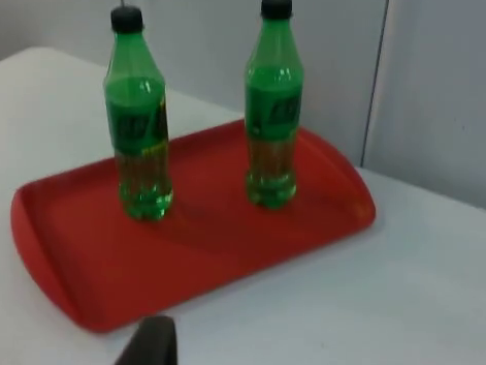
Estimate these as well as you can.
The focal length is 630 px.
grip width for the bottle at pixel <135, 94> (mm): 58
the bottle at pixel <135, 94> distance from viewpoint (mm): 606
